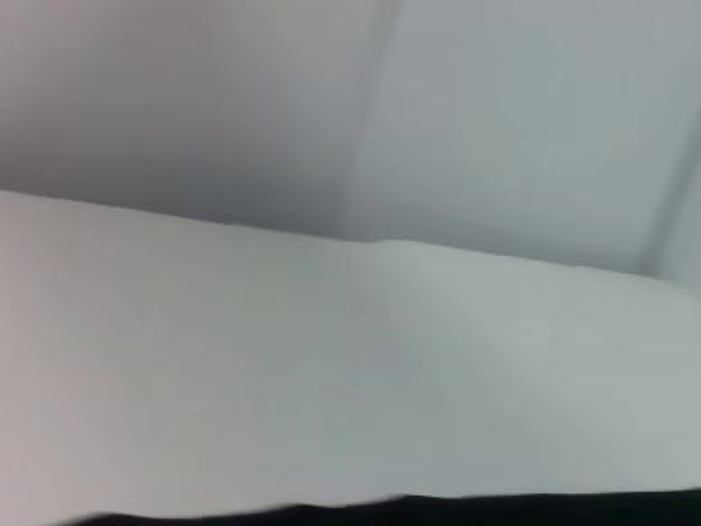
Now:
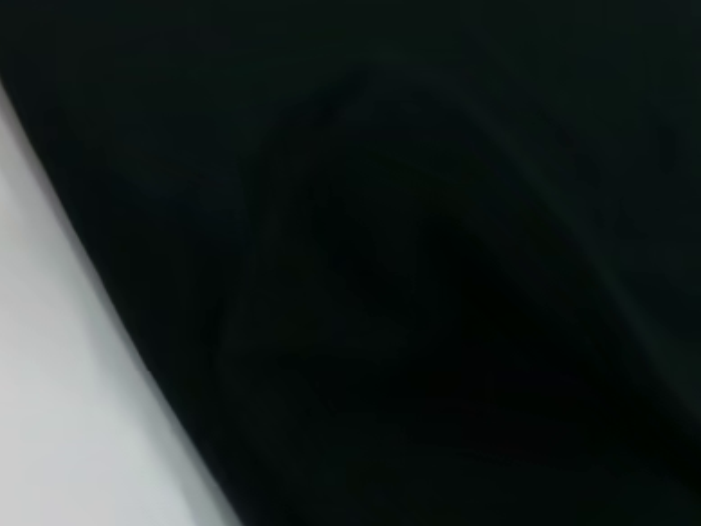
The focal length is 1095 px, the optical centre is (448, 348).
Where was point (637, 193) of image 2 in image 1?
out of view
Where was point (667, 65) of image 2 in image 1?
out of view
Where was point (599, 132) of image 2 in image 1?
out of view
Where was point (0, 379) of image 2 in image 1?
out of view
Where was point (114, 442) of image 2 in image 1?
out of view
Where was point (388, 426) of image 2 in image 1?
out of view
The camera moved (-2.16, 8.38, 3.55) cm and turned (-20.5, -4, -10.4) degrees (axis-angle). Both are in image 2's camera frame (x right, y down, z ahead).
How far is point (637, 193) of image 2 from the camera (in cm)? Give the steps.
In image 1: out of view, so can't triangulate
Depth by eye ≈ 40.3 cm
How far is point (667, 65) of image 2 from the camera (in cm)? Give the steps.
In image 1: out of view, so can't triangulate
Depth by eye ≈ 46.1 cm
